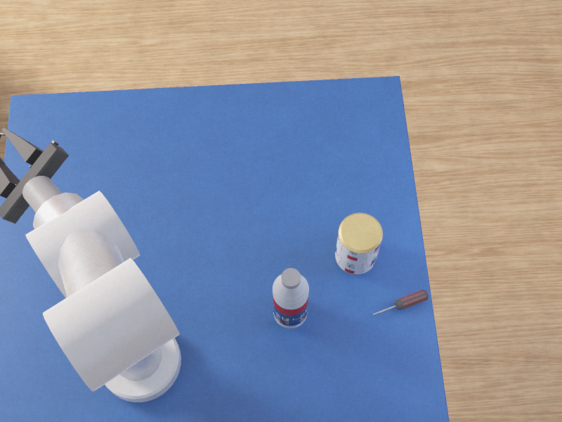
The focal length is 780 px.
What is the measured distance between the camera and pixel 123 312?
83.3 cm

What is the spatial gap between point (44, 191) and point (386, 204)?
25.00 inches

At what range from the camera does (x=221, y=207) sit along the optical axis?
1452 mm

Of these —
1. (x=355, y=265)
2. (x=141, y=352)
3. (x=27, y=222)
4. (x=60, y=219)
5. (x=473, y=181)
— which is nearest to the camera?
(x=141, y=352)

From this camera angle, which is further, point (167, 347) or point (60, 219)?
point (167, 347)

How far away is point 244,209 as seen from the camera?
57.07 inches

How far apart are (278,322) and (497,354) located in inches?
43.56

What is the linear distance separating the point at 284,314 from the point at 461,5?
1.84m

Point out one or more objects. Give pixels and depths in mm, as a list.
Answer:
- screwdriver [408,301]: 1354 mm
- bottle [290,298]: 1230 mm

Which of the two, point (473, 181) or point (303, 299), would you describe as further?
point (473, 181)

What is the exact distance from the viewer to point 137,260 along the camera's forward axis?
1.41m

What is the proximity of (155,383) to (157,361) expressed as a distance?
0.123 feet

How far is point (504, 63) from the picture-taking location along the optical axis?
104.77 inches

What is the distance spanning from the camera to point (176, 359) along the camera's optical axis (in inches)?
51.09

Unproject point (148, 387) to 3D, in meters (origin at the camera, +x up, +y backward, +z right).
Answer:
(-0.289, -1.277, -0.216)

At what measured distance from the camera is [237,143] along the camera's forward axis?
1.51m

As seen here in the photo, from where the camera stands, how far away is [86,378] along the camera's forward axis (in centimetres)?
82.9

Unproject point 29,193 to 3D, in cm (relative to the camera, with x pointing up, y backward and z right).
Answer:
(2.4, -111.0, -35.8)
